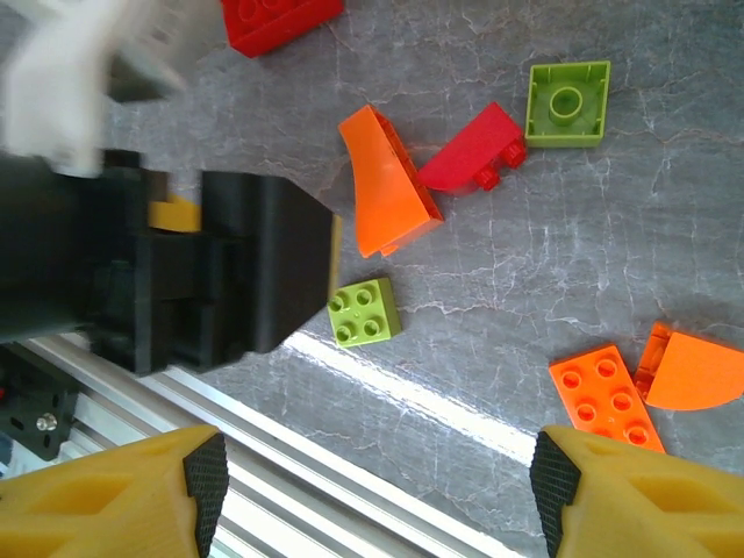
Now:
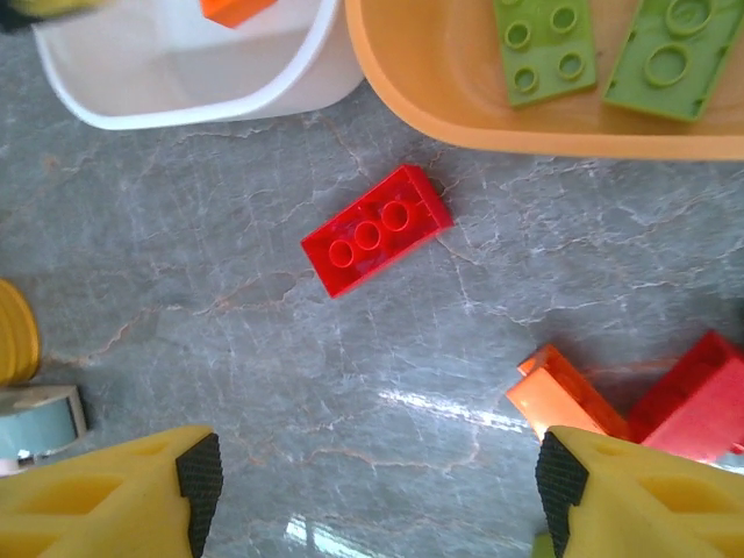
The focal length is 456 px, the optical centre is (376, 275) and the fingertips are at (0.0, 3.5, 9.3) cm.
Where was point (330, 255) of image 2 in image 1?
[239, 10]
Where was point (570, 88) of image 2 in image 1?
out of view
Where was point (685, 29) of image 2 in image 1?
out of view
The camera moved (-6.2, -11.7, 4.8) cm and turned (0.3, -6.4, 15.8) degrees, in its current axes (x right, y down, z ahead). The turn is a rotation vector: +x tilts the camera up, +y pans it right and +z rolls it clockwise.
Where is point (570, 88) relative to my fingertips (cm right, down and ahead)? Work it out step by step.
Same point in image 1: out of view, so can't triangulate
Estimated depth ≈ 16.4 cm
Right of the camera = (x - centre x) * depth / focal length = (570 - 376) * 16.4 / 456 = 7.0 cm
Down from the camera = (y - centre y) * depth / focal length = (88 - 275) * 16.4 / 456 = -6.7 cm
From the fingertips = (right, down, depth) - fingertips = (7.0, -6.7, 16.4) - (0.0, 3.5, 9.3) = (7.0, -10.2, 7.1) cm
Would the fingertips close on that exact spot? no
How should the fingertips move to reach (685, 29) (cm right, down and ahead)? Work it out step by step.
Same point in image 1: out of view, so can't triangulate
Estimated depth ≈ 14.6 cm
Right of the camera ≈ 10.0 cm
Down from the camera ≈ -8.0 cm
From the fingertips = (right, down, depth) - fingertips = (10.0, -8.0, 14.6) - (0.0, 3.5, 9.3) = (10.0, -11.5, 5.3) cm
Would the fingertips close on that exact spot? no
